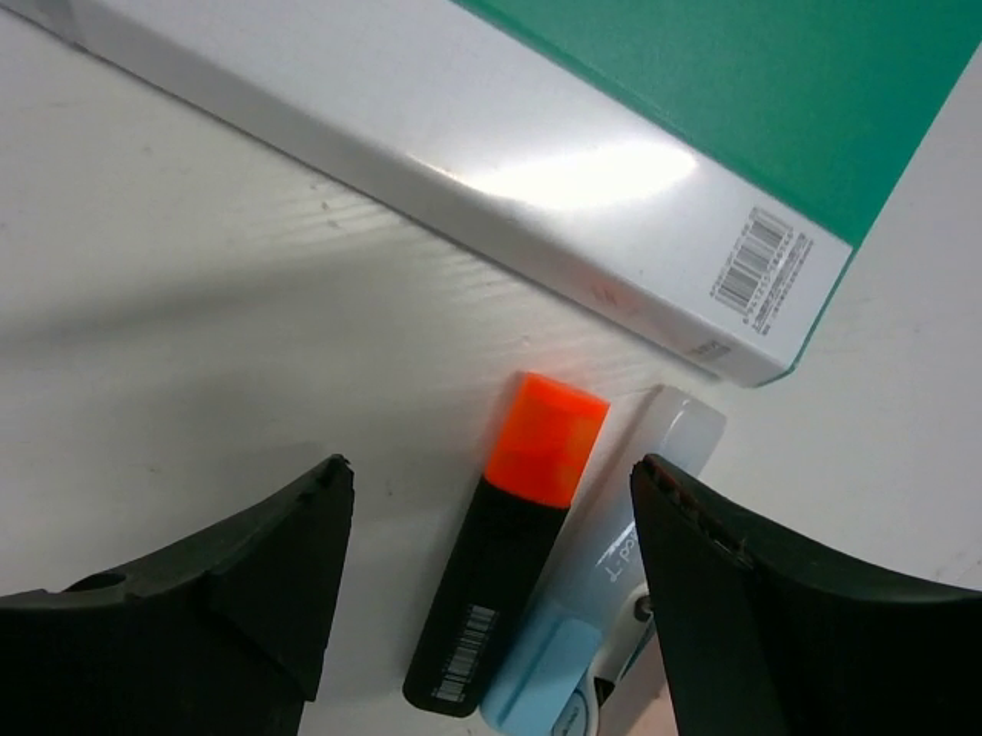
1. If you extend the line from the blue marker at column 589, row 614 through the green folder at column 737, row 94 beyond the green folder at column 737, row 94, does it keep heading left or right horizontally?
right
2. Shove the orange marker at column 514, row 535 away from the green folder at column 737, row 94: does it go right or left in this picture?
left
